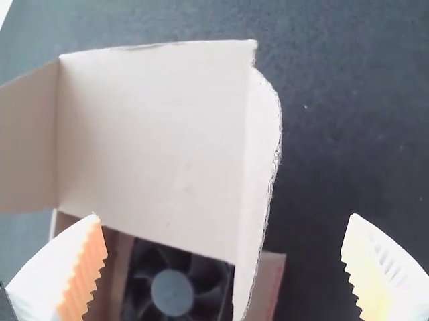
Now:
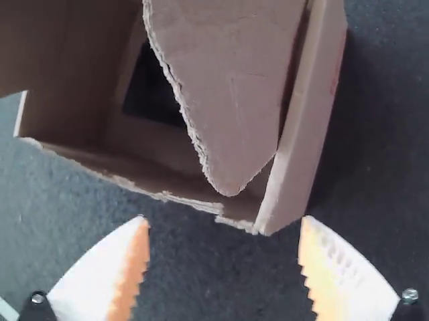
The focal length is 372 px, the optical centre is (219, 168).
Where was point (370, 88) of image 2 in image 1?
[302, 303]
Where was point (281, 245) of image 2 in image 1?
out of view
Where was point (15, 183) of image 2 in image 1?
out of view
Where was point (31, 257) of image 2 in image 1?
out of view
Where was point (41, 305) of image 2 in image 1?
on the gripper
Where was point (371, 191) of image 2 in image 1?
out of view
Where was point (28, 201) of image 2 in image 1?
out of view
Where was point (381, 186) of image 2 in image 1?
out of view
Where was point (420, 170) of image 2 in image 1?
out of view
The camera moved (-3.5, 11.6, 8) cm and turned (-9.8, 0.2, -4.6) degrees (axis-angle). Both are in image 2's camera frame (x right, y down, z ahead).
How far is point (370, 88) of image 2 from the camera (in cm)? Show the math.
In image 1: (302, 303)
Lens distortion: too large to triangulate
Depth by eye ~ 20.9 cm
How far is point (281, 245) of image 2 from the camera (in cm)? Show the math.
In image 1: out of view, so can't triangulate
Depth by eye ~ 22.7 cm
